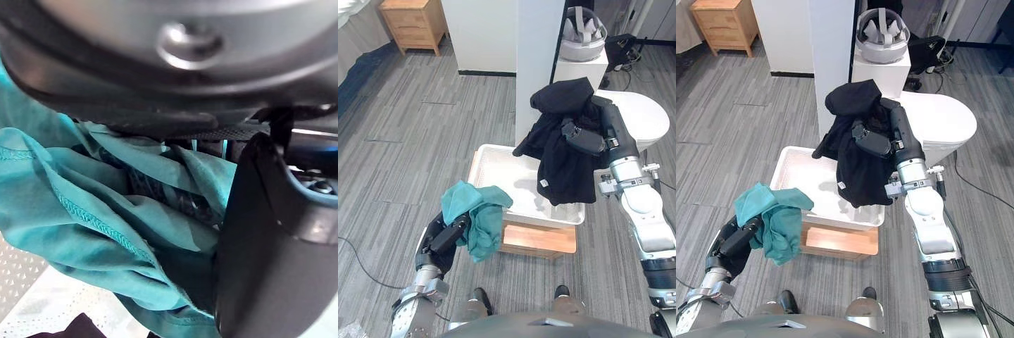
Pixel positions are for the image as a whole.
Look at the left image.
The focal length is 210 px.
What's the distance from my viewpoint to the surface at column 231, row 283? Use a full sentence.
The depth of the surface at column 231, row 283 is 0.062 m.
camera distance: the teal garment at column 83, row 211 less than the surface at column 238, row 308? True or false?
false
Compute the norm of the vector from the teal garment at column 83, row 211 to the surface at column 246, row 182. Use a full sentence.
As the crow flies, the teal garment at column 83, row 211 to the surface at column 246, row 182 is 0.064 m.
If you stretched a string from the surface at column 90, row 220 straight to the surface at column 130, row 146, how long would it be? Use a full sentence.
A straight line from the surface at column 90, row 220 to the surface at column 130, row 146 would be 0.034 m long.
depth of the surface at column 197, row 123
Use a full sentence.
From the lens, the surface at column 197, row 123 is about 0.062 m away.
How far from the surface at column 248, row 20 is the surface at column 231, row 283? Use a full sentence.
The distance separating the surface at column 231, row 283 and the surface at column 248, row 20 is roughly 0.068 m.
